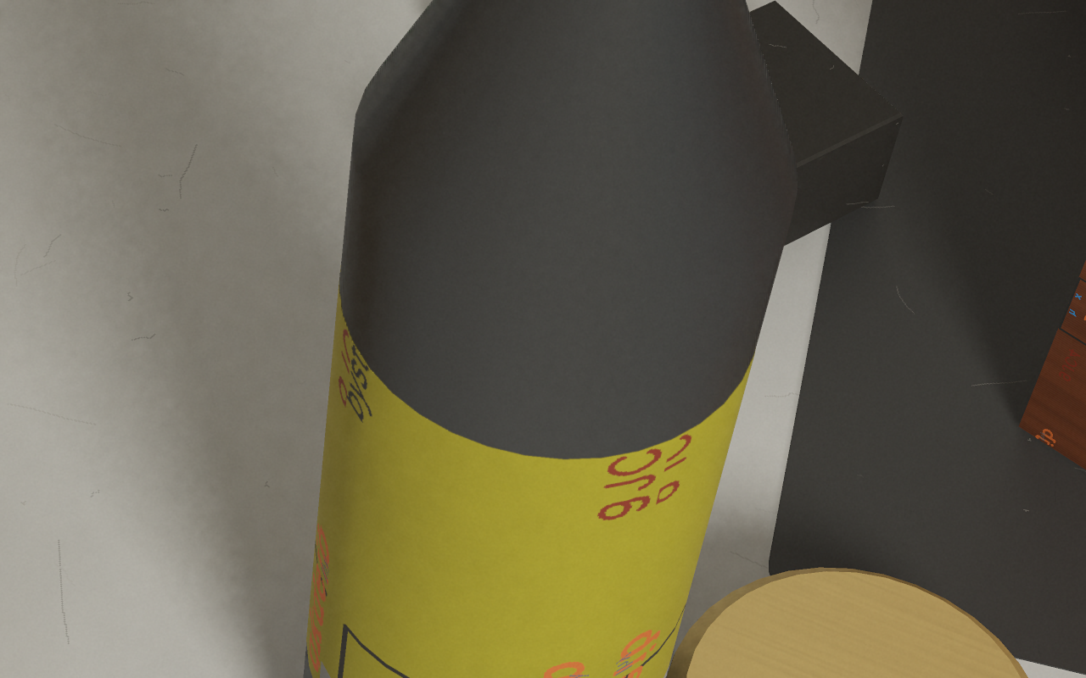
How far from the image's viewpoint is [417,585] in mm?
480

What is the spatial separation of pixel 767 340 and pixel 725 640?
0.416ft

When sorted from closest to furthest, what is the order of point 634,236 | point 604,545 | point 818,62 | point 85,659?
point 634,236, point 604,545, point 85,659, point 818,62

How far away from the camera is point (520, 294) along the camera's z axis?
416 millimetres

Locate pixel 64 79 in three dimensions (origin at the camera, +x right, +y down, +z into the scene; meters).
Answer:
(-0.129, -0.070, 0.705)

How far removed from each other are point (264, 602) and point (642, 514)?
16.1 cm

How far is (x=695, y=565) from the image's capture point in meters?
0.51

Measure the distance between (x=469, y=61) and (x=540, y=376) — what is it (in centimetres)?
5.4

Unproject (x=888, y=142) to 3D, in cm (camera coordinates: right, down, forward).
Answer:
(9.2, -5.2, 69.2)

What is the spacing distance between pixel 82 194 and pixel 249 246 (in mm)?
46

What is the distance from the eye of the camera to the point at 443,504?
46.0 centimetres

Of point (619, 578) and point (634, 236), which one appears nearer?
point (634, 236)

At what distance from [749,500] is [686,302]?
0.22 meters

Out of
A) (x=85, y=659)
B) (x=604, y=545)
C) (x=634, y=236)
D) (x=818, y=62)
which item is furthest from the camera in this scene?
(x=818, y=62)

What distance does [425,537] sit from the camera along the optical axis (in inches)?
18.47

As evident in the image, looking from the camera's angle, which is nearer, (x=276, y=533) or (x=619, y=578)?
(x=619, y=578)

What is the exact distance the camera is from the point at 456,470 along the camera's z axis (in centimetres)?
45.2

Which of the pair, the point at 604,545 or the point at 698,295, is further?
the point at 604,545

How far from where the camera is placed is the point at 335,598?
50.8 cm

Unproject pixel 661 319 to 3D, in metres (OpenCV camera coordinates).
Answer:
(0.019, -0.003, 0.422)

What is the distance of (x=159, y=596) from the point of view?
0.60 metres

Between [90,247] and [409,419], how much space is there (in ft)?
0.78

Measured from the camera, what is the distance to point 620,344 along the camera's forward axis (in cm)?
42.3
